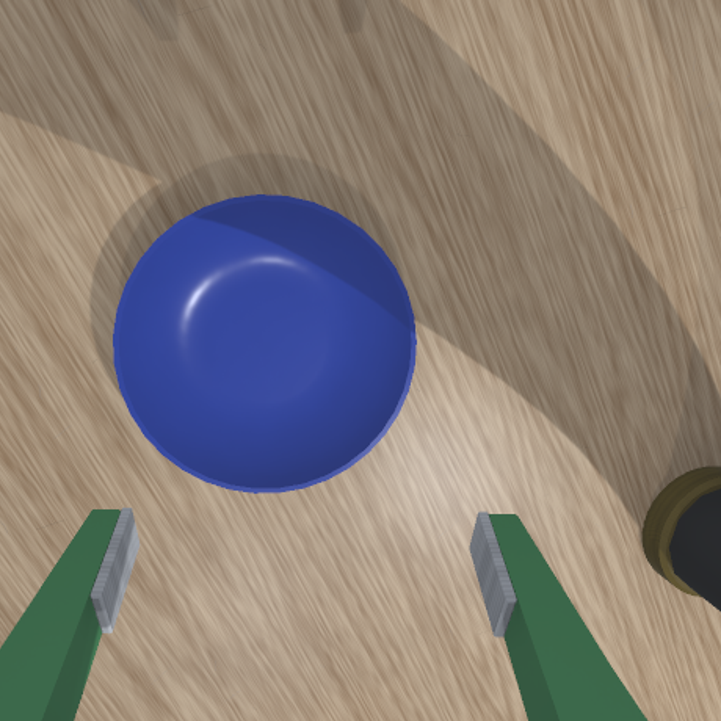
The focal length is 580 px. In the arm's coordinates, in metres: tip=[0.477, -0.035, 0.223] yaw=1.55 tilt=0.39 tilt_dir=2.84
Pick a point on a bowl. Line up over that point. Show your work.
Bowl: pixel (264, 344)
Spot straight below the gripper: (266, 357)
Offset right in the image ≈ -0.001 m
Offset up in the image ≈ 0.008 m
Image right, in the arm's axes = (cos(yaw), sin(yaw)) = (cos(1.55), sin(1.55)) = (0.021, 1.000)
Image up, in the arm's axes = (-sin(yaw), cos(yaw)) = (-1.000, 0.021)
Move = offset right × image right + offset up × image up = -0.001 × (0.021, 1.000) + 0.008 × (-1.000, 0.021) = (-0.008, -0.001) m
New position = tip + move = (0.477, -0.035) + (-0.008, -0.001) = (0.469, -0.036) m
Length of the move = √((-0.008)² + (-0.001)²) = 0.008 m
Lined up to begin with (within 0.02 m)? 0.008 < 0.02, so yes
